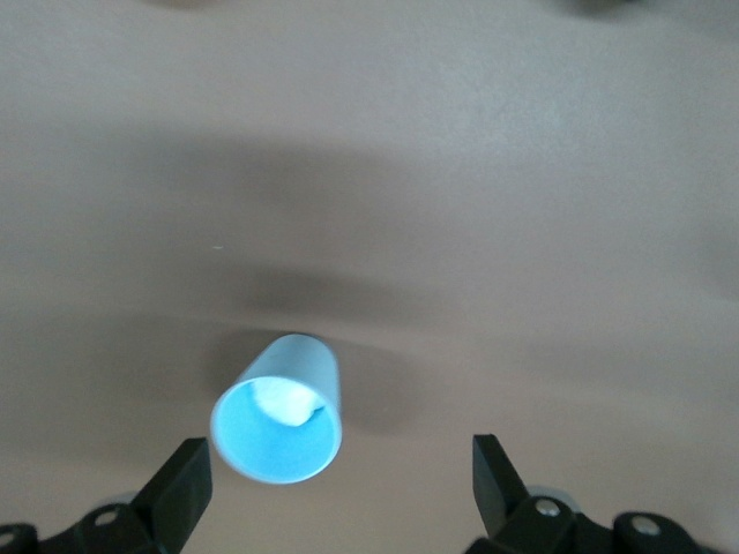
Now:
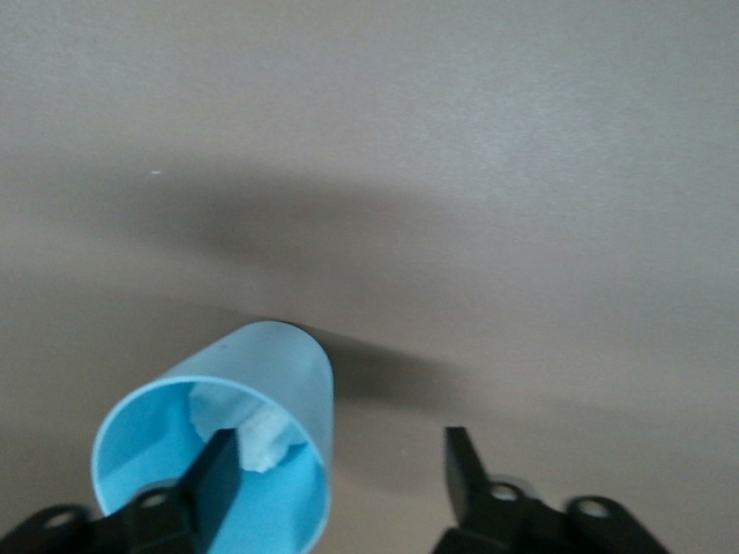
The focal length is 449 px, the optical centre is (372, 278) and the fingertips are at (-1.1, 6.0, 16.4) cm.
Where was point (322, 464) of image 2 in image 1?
[336, 417]
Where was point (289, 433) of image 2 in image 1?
[313, 402]
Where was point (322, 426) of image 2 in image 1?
[335, 397]
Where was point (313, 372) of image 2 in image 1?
[327, 366]
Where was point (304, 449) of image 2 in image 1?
[321, 411]
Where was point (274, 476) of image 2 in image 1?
[305, 427]
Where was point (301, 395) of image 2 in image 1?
[322, 381]
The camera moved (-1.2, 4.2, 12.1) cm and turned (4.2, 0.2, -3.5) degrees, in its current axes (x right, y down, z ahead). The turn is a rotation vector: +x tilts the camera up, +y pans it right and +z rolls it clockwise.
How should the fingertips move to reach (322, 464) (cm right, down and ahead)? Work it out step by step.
In image 1: (336, 417)
Lens distortion: small
With the camera's turn undone = (336, 417) rotated by (-4.2, -0.2, 3.5) degrees = (324, 451)
Disparity in y = 451 - 464 = -13 px
Pixels from centre = 451 - 278 = 173 px
Depth = (focal length * move down - pixels from centre * move ahead) / disparity = (449 * 4.2 - 173 * 12.1) / (-13) = (1885.8 - 2093.3) / (-13) = -207.5 / (-13) = 16.0 cm
Right of the camera = (x - centre x) * depth / focal length = (322 - 372) * 16.0 / 449 = -1.8 cm
Down from the camera = (y - centre y) * depth / focal length = (464 - 278) * 16.0 / 449 = 6.6 cm
Offset = (right, down, depth) - fingertips = (-1.8, 6.6, 16.0) - (-1.1, 6.0, 16.4) = (-0.7, 0.6, -0.4) cm
Between the fingers? yes
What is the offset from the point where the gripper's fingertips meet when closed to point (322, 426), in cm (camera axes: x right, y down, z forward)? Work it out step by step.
In image 1: (335, 397)
Lens distortion: small
With the camera's turn undone = (335, 397) rotated by (-4.2, -0.2, 3.5) degrees = (324, 430)
Disparity in y = 430 - 426 = 4 px, too small to triangulate
Depth by eye ~ 15.9 cm
Right of the camera = (x - centre x) * depth / focal length = (322 - 372) * 15.9 / 449 = -1.8 cm
Down from the camera = (y - centre y) * depth / focal length = (426 - 278) * 15.9 / 449 = 5.2 cm
Offset = (right, down, depth) - fingertips = (-1.8, 5.2, 15.9) - (-1.1, 6.0, 16.4) = (-0.7, -0.8, -0.5) cm
Between the fingers? yes
